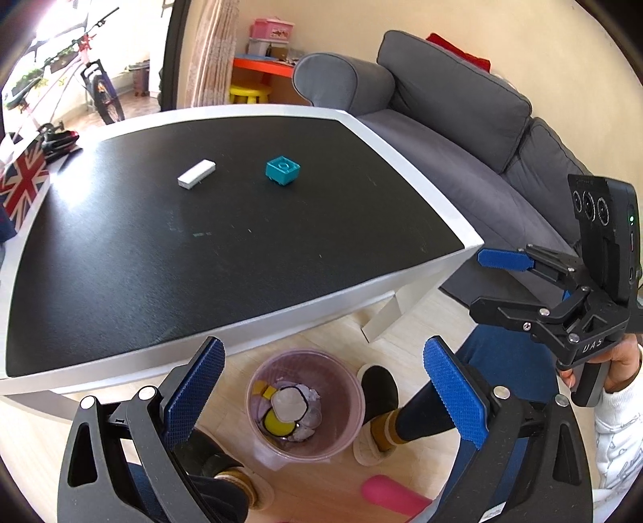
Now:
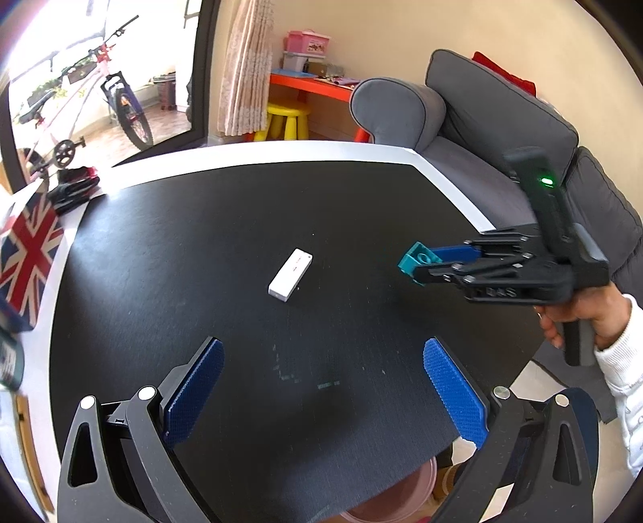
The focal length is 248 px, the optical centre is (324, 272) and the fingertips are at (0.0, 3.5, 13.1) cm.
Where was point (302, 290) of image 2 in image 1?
[202, 184]
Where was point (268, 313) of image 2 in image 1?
[174, 195]
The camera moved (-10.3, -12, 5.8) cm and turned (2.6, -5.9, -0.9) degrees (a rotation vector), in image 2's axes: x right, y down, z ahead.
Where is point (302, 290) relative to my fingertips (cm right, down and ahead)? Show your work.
Match in image 1: (202, 184)
Lens distortion: too large to triangulate
Depth ≈ 23.5 cm
Right of the camera = (x - centre x) × depth / focal length = (302 - 324) × 23.5 / 248 = -2.1 cm
Down from the camera = (y - centre y) × depth / focal length = (290 - 272) × 23.5 / 248 = 1.7 cm
Offset = (right, down, depth) - fingertips = (-2.1, 1.7, 23.5) - (0.0, 3.5, 13.1) = (-2.1, -1.8, 10.4) cm
Is that point where the fingertips would close? no
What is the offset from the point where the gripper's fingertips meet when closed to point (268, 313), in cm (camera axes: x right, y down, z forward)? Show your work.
Match in image 1: (174, 195)
Lens distortion: too large to triangulate
Depth ≈ 21.3 cm
Right of the camera ≈ -5.0 cm
Down from the camera ≈ 3.6 cm
Offset = (right, down, depth) - fingertips = (-5.0, 3.6, 21.3) - (0.0, 3.5, 13.1) = (-5.0, 0.1, 8.2) cm
Is that point where the fingertips would close? no
